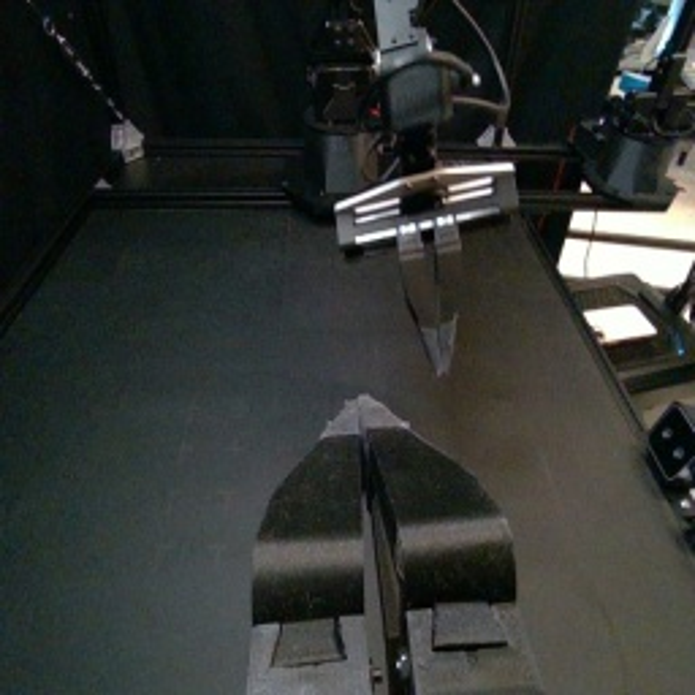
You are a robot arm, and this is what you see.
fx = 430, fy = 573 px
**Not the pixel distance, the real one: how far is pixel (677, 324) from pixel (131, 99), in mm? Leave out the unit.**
1108

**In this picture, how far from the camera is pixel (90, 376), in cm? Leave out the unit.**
47.3

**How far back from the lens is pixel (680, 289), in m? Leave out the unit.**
0.862

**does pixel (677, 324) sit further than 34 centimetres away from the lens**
yes

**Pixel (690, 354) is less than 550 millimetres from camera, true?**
no

